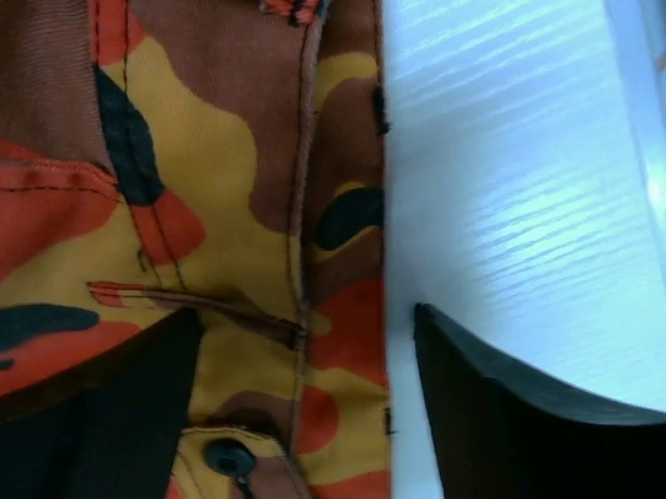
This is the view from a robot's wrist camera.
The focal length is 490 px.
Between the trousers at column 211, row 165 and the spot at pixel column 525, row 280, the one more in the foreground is the trousers at column 211, row 165.
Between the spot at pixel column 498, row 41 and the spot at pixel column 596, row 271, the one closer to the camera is the spot at pixel column 498, row 41.
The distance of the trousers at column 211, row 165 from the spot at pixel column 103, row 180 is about 0.028 m.
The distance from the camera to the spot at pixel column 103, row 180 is 0.120 m.
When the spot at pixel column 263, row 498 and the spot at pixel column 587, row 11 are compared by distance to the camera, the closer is the spot at pixel column 587, row 11.
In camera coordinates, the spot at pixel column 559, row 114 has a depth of 0.128 m.
